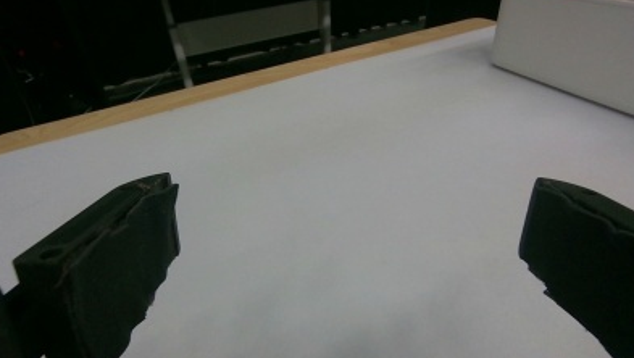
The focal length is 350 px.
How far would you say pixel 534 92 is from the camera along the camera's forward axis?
37.6 centimetres

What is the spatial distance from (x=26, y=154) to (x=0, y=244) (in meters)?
0.123

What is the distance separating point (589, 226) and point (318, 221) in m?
0.179

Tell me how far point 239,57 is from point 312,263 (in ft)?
6.925

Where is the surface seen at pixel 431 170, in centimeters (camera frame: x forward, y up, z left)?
(28.0, 0.7, -9.2)

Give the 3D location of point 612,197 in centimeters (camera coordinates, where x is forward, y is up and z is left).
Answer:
(25.0, -1.3, -21.2)

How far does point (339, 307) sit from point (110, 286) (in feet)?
0.476

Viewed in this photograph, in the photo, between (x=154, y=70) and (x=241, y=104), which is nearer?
(x=241, y=104)

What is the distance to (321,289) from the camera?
0.200 metres

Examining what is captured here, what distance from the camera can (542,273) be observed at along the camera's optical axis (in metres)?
0.085

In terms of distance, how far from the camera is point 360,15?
7.785 ft

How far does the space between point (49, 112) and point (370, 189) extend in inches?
64.62

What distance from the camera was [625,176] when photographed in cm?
26.7

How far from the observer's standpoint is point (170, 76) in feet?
6.452

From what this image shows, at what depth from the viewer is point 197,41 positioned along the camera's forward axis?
158.9cm

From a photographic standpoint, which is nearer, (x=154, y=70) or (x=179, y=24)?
(x=179, y=24)

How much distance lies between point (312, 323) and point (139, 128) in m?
0.273

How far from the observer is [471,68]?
1.423 feet

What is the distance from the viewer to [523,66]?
397mm

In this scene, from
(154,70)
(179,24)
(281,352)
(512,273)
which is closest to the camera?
(281,352)

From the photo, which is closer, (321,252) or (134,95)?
(321,252)

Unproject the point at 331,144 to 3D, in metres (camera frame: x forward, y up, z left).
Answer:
(0.314, 0.031, -0.013)

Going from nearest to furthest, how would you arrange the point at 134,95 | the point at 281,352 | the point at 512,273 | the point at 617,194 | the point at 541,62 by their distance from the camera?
the point at 281,352 → the point at 512,273 → the point at 617,194 → the point at 541,62 → the point at 134,95
